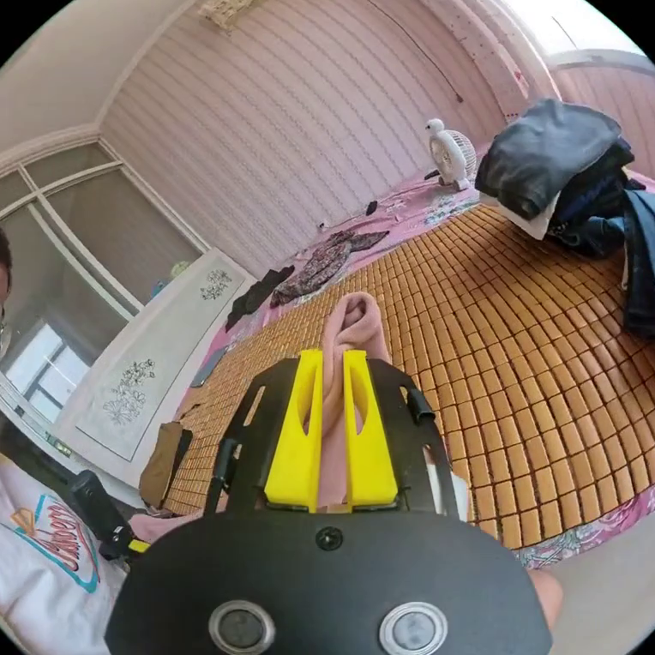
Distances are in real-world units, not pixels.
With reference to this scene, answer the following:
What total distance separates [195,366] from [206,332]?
0.267 metres

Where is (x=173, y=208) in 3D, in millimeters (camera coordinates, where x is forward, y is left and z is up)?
(1781, 1379, 1097)

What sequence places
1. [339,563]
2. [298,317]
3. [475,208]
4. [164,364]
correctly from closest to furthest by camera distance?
1. [339,563]
2. [475,208]
3. [298,317]
4. [164,364]

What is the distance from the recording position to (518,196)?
0.277 meters

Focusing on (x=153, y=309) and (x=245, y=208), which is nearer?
(x=153, y=309)

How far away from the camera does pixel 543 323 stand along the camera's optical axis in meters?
0.271

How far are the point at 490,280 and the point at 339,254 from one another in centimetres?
72.9

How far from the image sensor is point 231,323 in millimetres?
1556

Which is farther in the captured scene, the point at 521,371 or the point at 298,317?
the point at 298,317

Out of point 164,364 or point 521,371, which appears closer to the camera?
point 521,371

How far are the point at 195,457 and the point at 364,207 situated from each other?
5.565 feet

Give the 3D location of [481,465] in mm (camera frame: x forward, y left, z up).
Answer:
(212, -178, -155)

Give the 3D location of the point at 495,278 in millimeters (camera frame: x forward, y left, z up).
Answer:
(400, -327, 102)

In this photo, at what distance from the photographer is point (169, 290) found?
142.5 centimetres

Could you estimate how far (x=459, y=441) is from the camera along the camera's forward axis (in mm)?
251

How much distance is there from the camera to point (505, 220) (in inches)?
19.29

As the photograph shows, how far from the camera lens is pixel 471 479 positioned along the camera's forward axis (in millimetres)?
208

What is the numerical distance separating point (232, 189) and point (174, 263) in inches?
31.10

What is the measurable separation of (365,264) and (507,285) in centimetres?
53.1

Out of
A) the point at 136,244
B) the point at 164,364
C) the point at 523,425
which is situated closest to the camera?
the point at 523,425

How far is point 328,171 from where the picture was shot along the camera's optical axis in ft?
5.089

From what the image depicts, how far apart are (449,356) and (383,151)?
166.9cm

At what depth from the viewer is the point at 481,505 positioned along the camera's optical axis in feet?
0.591
